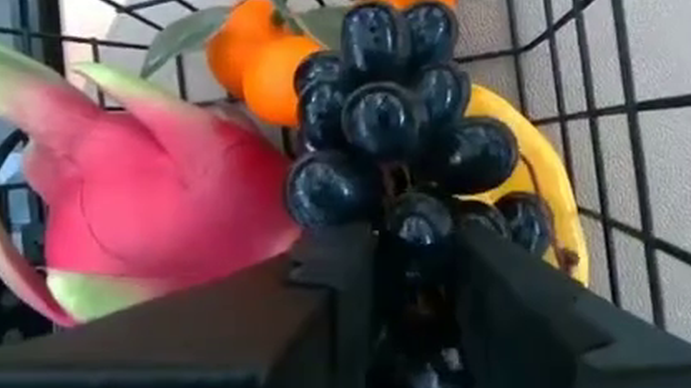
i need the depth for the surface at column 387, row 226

0.098 m.

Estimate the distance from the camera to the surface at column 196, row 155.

0.158 m.

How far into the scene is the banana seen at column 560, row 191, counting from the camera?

0.155 m.

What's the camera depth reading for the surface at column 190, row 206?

0.151 m.

